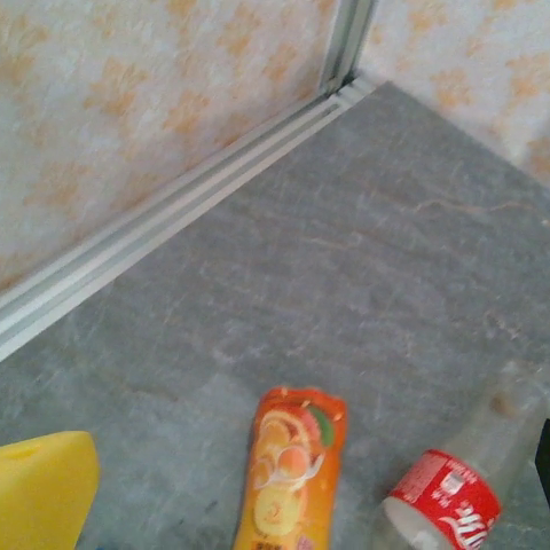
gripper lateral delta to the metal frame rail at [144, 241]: left: 15.3 cm
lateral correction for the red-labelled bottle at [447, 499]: right: 8.4 cm
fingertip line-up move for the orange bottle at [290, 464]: left: 1.5 cm, down: 15.1 cm
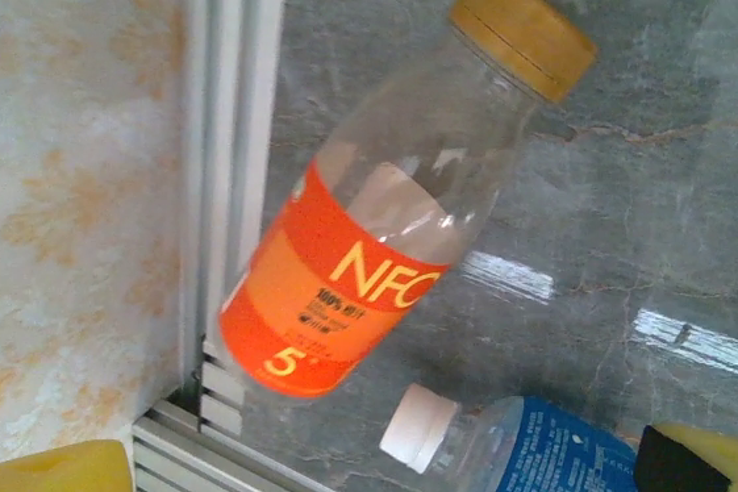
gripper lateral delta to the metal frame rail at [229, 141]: left: 7.1 cm
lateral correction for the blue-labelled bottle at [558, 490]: right: 6.0 cm
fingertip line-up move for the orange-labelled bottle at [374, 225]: left: 0.2 cm, up: 1.5 cm
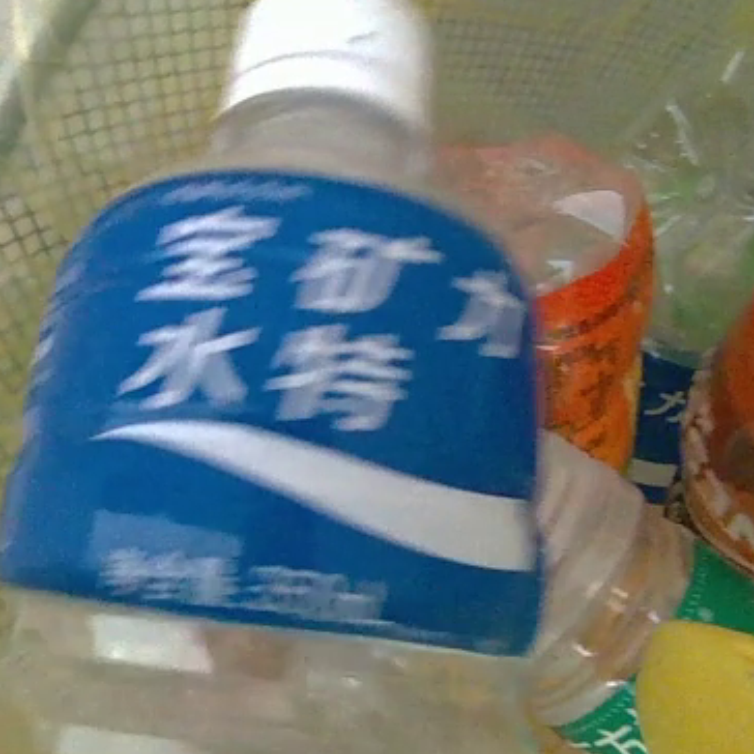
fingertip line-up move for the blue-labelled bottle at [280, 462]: left: 0.0 cm, up: 2.9 cm
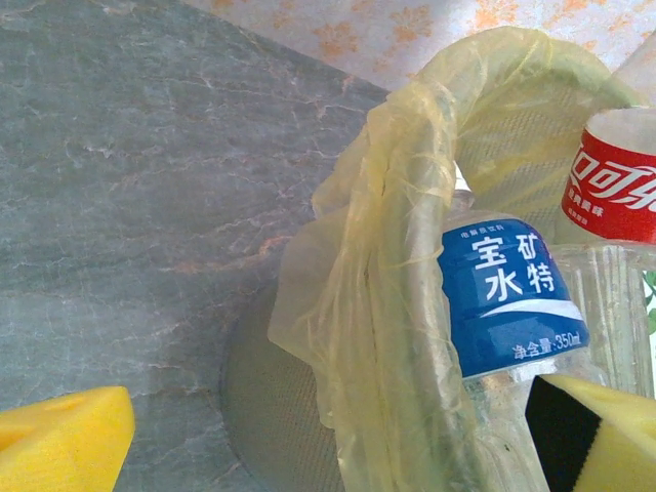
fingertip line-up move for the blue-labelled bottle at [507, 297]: right: 5.5 cm, up: 0.4 cm
